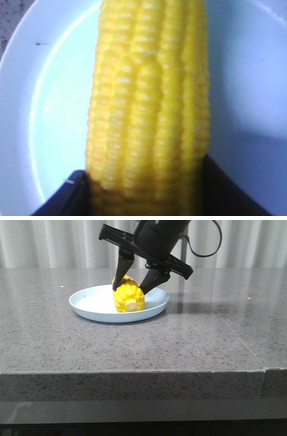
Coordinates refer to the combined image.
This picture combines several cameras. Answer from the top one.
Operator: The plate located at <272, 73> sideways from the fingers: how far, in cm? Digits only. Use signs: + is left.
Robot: -5.1
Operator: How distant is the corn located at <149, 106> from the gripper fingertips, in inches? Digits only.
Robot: 1.4
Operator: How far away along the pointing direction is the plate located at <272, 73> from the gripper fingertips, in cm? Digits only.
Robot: 3.1
